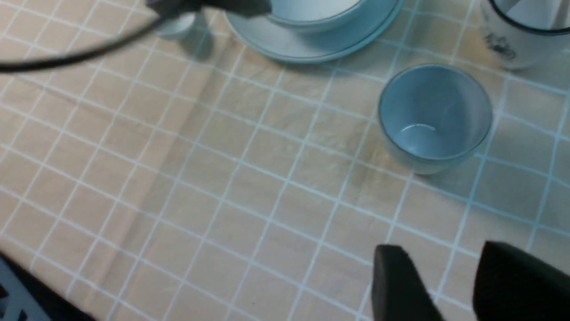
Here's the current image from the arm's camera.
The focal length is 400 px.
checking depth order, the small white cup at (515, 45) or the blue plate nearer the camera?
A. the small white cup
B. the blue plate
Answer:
A. the small white cup
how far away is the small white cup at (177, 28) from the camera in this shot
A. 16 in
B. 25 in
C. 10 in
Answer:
A. 16 in
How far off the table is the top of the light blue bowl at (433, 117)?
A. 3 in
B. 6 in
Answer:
A. 3 in
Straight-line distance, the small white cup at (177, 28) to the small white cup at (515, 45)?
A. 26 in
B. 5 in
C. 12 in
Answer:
C. 12 in
